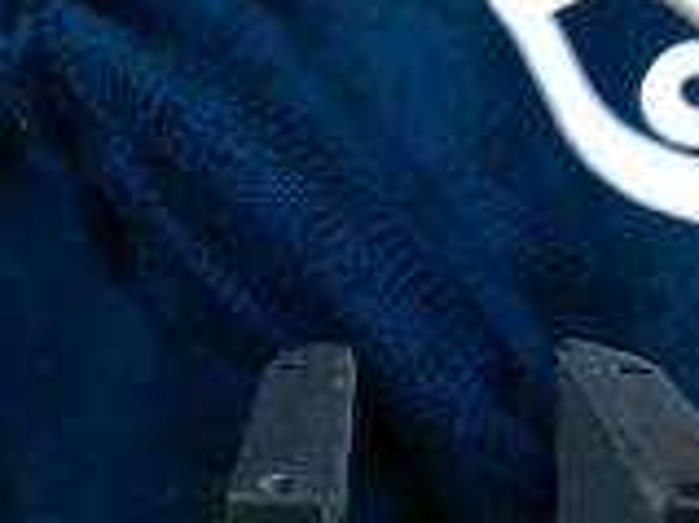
the spot at (156, 437) camera depth (cm)	17.7
distance from the spot at (437, 107) to the spot at (323, 476) (cm)	7.9
viewer distance to the spot at (323, 476) (cm)	7.4
camera range to the spot at (538, 103) (cm)	15.2
lens-to-spot at (138, 283) distance (cm)	14.4
the spot at (476, 50) depth (from camera) (cm)	15.3
